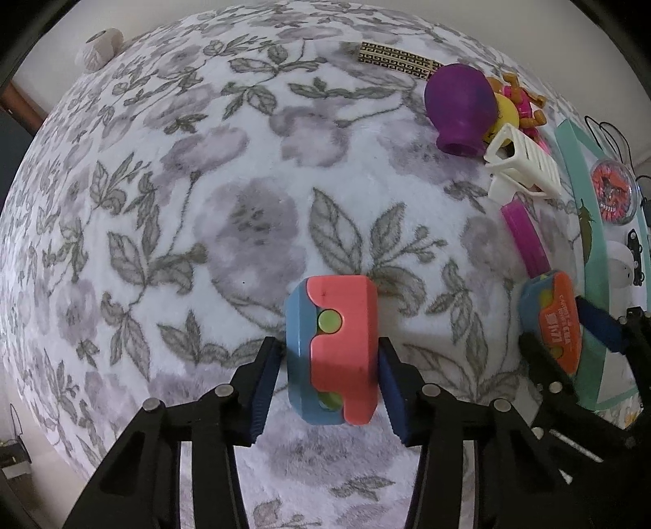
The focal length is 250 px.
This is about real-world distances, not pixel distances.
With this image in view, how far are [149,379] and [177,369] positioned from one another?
1.01 inches

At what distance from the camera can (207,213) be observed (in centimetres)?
13.6

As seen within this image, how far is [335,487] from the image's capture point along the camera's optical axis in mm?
111

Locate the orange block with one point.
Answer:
[555, 318]

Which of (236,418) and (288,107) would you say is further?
(288,107)

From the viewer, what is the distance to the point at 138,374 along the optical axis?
0.393 ft

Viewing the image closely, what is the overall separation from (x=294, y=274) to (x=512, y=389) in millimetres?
159

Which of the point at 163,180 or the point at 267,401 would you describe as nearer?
the point at 267,401

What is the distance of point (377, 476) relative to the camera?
0.11 metres

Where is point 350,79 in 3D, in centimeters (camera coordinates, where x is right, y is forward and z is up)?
(2.1, 15.3, 16.1)

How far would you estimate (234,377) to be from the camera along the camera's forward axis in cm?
8.7

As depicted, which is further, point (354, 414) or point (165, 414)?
point (354, 414)

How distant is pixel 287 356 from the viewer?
0.11 metres

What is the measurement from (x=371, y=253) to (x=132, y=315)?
0.15 metres

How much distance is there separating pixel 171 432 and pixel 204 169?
0.15m

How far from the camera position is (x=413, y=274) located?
13.0 centimetres

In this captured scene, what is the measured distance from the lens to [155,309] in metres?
0.13

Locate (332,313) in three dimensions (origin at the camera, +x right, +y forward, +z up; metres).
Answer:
(0.003, 0.107, -0.015)
